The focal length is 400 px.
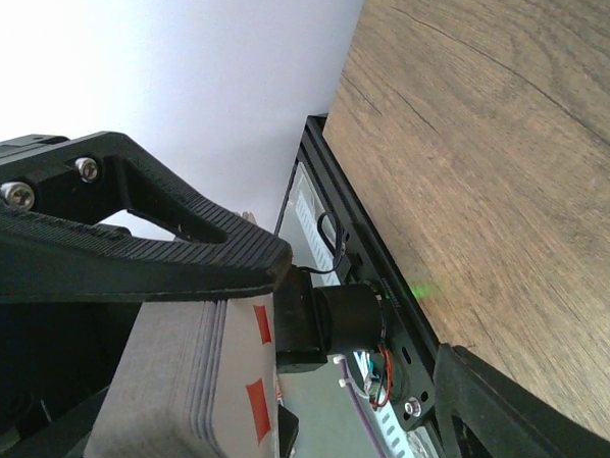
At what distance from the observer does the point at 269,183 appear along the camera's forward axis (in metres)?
0.637

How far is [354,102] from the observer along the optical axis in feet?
1.440

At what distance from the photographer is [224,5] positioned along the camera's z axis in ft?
1.430

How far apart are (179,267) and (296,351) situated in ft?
0.782

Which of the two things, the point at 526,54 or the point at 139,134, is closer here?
the point at 526,54

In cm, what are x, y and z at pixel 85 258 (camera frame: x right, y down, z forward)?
(-4.5, 0.6, 8.1)

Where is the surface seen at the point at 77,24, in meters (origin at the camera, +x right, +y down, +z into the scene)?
(-0.239, -0.214, 0.410)

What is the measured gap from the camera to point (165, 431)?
57mm

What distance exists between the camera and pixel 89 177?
10.8 cm

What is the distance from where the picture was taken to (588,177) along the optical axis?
204 millimetres

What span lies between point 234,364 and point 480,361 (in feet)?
0.158

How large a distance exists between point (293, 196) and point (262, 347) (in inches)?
21.01

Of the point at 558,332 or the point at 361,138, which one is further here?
the point at 361,138

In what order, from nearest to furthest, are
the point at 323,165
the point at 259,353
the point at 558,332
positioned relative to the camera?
the point at 259,353 → the point at 558,332 → the point at 323,165

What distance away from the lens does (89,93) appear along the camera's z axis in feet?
1.518

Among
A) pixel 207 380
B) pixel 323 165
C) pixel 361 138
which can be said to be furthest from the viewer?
pixel 323 165

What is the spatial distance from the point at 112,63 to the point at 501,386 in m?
0.503

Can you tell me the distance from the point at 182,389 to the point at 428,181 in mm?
295

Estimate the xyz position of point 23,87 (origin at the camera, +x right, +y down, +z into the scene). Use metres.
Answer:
(-0.314, -0.159, 0.439)

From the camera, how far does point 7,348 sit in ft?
0.349

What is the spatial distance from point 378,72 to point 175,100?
25.8 centimetres

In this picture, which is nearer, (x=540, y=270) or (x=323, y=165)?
(x=540, y=270)

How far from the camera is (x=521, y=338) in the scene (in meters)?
0.243
